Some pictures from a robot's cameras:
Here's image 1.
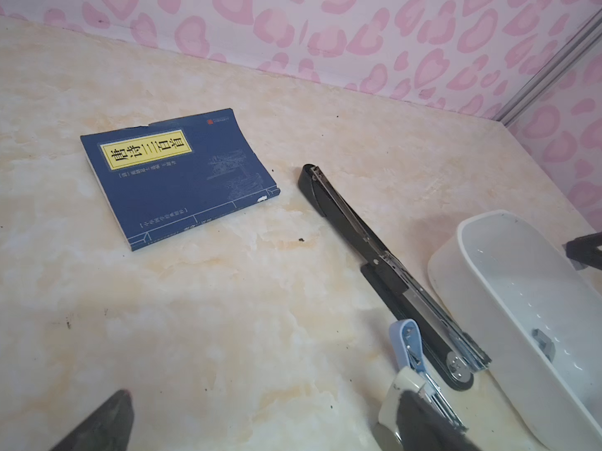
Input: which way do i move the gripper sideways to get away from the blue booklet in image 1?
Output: right
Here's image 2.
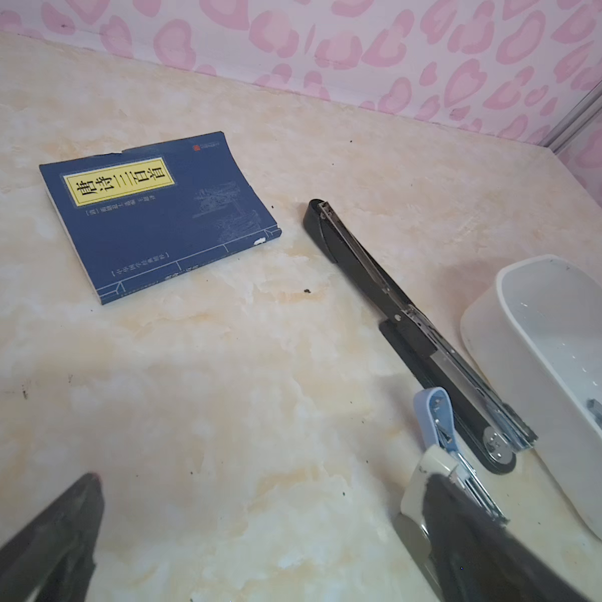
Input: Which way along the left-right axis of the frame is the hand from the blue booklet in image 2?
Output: right
